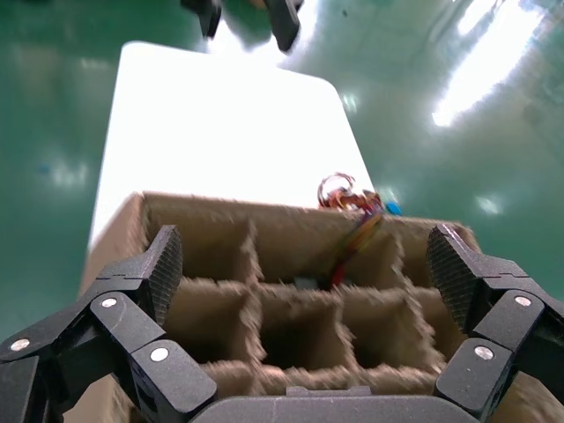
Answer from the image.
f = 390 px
Any idea how far pixel (541, 107) is from pixel (354, 285)? Answer in feet.

12.0 ft

distance camera pixel (233, 95)
Answer in feet.

3.1 ft

How much farther off is pixel (90, 196) than pixel (354, 285)? Answer in feet.

3.3 ft

